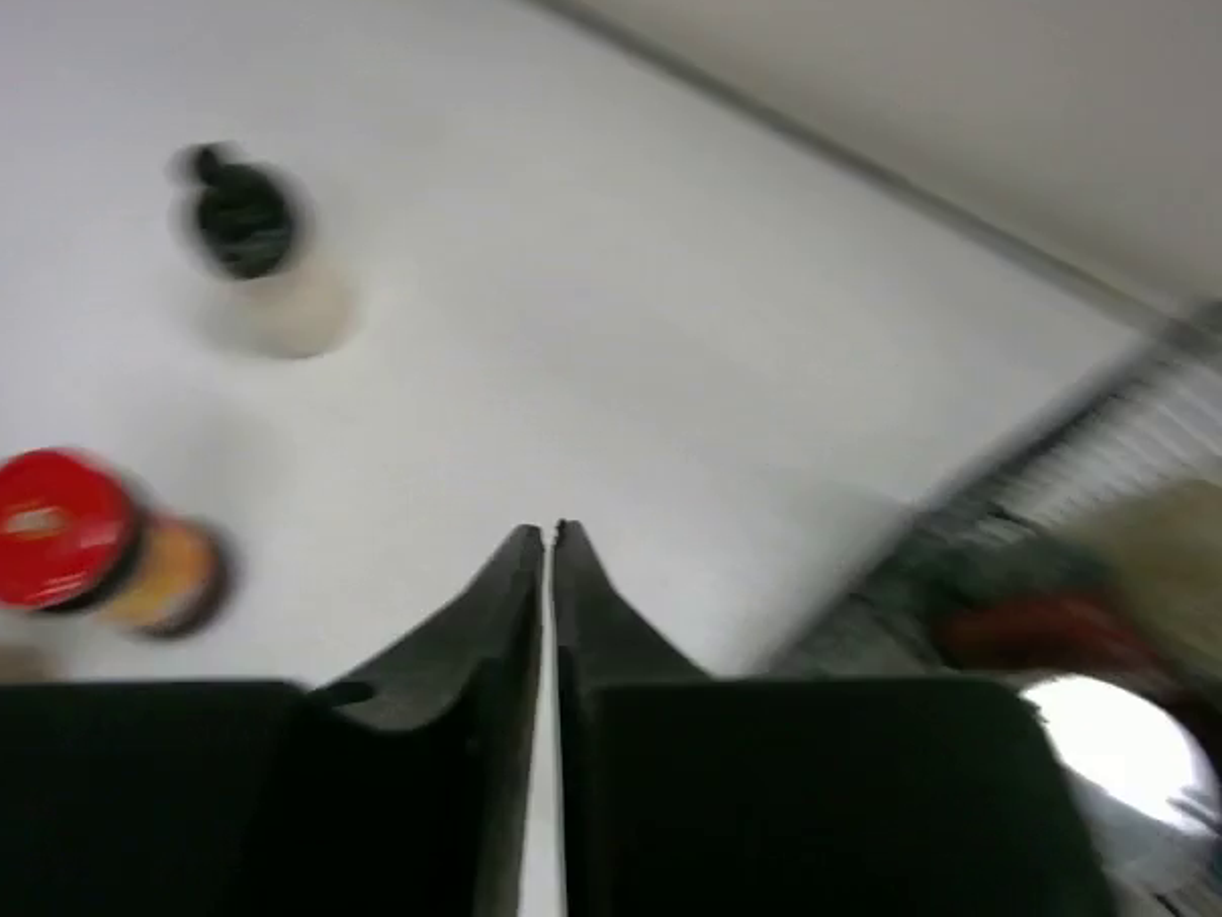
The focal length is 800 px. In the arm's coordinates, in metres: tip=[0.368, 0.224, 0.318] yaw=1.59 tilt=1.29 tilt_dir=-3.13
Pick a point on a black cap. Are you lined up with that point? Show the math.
Black cap: at (243, 219)
Spot straight below the gripper: (566, 700)
Error right in the picture ≈ -0.154 m
Error up in the picture ≈ 0.211 m
Picture right, in the arm's axes = (cos(yaw), sin(yaw)) = (cos(1.59), sin(1.59)) = (-0.019, 1.000)
Picture up, in the arm's axes = (-sin(yaw), cos(yaw)) = (-1.000, -0.019)
Move = error right · picture right + error up · picture up = -0.154 · (-0.019, 1.000) + 0.211 · (-1.000, -0.019) = (-0.208, -0.158) m
Target = tip + move = (0.368, 0.224) + (-0.208, -0.158) = (0.160, 0.066) m
Length of the move = √((-0.208)² + (-0.158)²) = 0.261 m
Lined up (within 0.02 m)? 0.261 ≥ 0.02, so no
